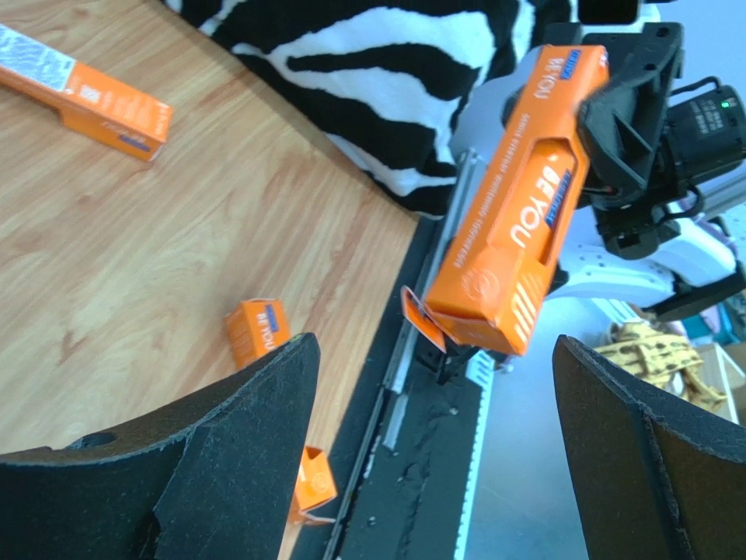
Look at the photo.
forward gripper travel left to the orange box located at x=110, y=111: 0.252 m
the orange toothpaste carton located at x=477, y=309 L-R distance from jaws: 0.016 m right
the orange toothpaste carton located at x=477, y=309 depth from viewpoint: 0.192 m
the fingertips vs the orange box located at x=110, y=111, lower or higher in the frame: lower
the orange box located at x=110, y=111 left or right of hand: left
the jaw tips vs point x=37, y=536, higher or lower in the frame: higher
